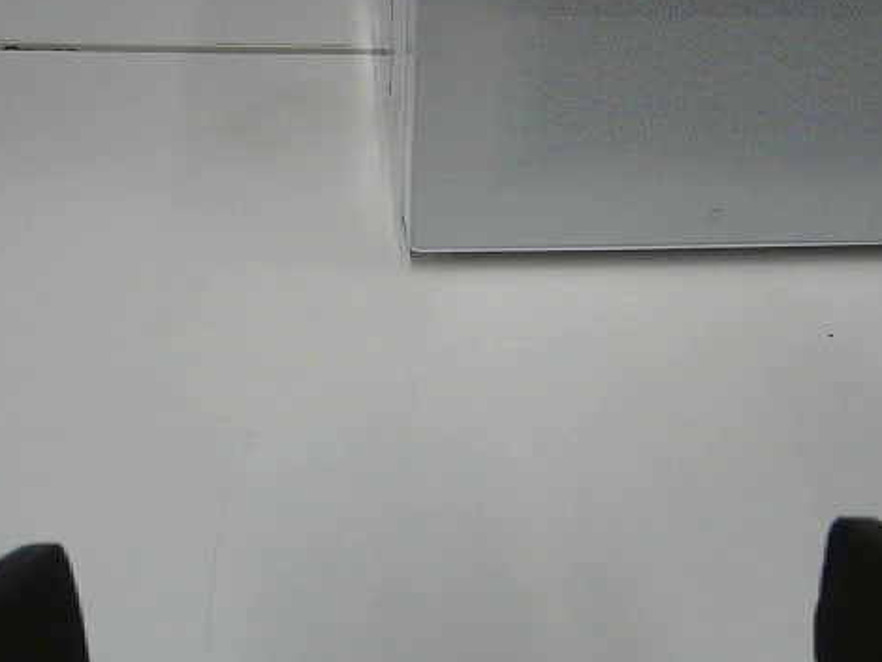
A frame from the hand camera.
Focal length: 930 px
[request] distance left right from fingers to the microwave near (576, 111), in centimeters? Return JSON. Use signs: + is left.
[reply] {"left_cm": -6.7}
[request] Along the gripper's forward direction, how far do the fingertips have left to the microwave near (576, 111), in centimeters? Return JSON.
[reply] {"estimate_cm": 38.2}
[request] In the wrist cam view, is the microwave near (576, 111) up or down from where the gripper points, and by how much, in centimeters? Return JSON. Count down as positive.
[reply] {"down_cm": -3.5}
